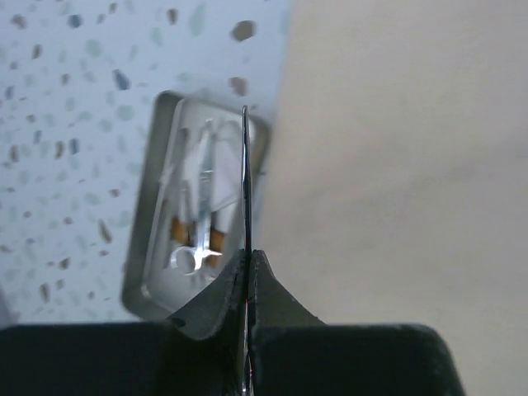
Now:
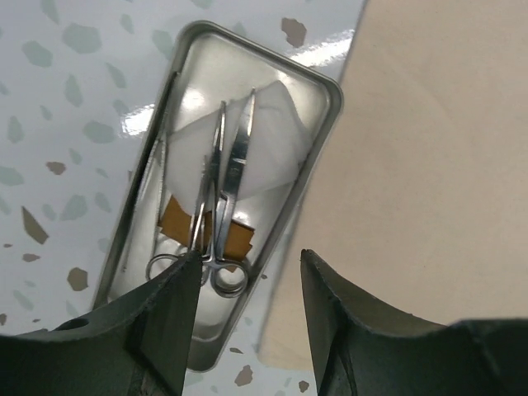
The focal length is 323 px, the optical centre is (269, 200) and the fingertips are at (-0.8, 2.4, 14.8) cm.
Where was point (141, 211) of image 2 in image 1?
[159, 222]
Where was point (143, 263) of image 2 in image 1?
[163, 257]
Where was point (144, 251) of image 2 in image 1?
[163, 248]
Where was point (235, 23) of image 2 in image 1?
[201, 88]
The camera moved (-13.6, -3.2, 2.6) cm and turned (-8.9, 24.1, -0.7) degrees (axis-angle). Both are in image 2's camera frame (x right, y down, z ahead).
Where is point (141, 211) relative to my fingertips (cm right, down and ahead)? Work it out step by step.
Match in image 1: (159, 222)
Lens distortion: small
With the camera's turn undone = (159, 222) rotated by (8.9, -24.1, 0.7) degrees = (-32, 167)
Shift in x = -32 - 141 = -173 px
Pixels from centre = -32 - 269 = -301 px
Depth = (focal length * move right - pixels from centre * move ahead) / shift = (323 * (-13.6) - (-301) * 2.6) / (-173) = (-4392.8 - (-782.6)) / (-173) = -3610.2 / (-173) = 20.9 cm
Right of the camera = (x - centre x) * depth / focal length = (141 - 269) * 20.9 / 323 = -8.3 cm
Down from the camera = (y - centre y) * depth / focal length = (211 - 200) * 20.9 / 323 = 0.7 cm
From the fingertips = (right, down, depth) - fingertips = (-8.3, 0.7, 20.9) - (-0.8, 2.4, 14.8) = (-7.5, -1.7, 6.1) cm
If I closed now, would that point be between the fingertips? no
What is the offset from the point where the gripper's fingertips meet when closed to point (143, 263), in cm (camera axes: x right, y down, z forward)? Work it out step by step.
Match in image 1: (163, 257)
Lens distortion: small
With the camera's turn undone = (163, 257) rotated by (8.9, -24.1, 0.7) degrees = (-21, 212)
Shift in x = -21 - 143 = -164 px
Pixels from centre = -21 - 269 = -290 px
Depth = (focal length * move right - pixels from centre * move ahead) / shift = (323 * (-13.6) - (-290) * 2.6) / (-164) = (-4392.8 - (-754)) / (-164) = -3638.8 / (-164) = 22.2 cm
Right of the camera = (x - centre x) * depth / focal length = (143 - 269) * 22.2 / 323 = -8.7 cm
Down from the camera = (y - centre y) * depth / focal length = (263 - 200) * 22.2 / 323 = 4.3 cm
From the fingertips = (right, down, depth) - fingertips = (-8.7, 4.3, 22.2) - (-0.8, 2.4, 14.8) = (-7.9, 1.9, 7.4) cm
If I closed now, would that point be between the fingertips? no
